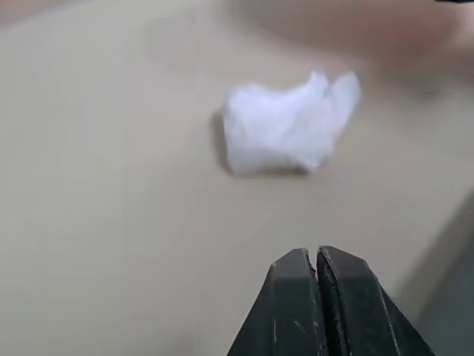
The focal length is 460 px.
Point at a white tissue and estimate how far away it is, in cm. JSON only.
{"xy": [277, 129], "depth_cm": 25.6}
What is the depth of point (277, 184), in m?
0.243
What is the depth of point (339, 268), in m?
0.081
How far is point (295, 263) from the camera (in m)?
0.084
